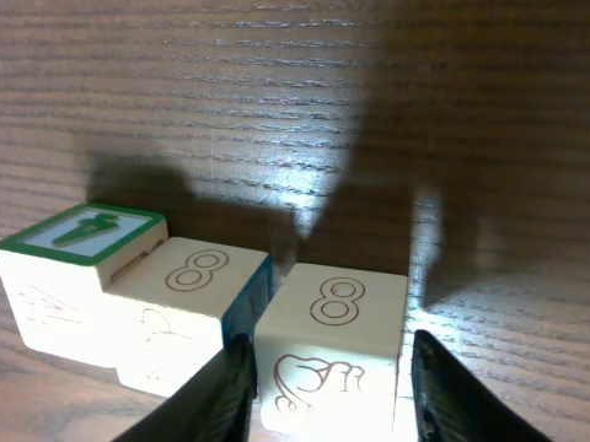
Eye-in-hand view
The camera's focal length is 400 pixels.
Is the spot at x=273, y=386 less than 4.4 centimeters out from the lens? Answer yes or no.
No.
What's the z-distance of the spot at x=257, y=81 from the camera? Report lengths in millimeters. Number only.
93
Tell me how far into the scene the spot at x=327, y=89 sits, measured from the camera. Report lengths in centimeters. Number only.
8.8
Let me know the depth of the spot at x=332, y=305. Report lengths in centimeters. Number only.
9.1
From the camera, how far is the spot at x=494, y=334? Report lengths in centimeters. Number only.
10.0
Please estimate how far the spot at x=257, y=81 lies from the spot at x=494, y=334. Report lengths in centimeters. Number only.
8.7
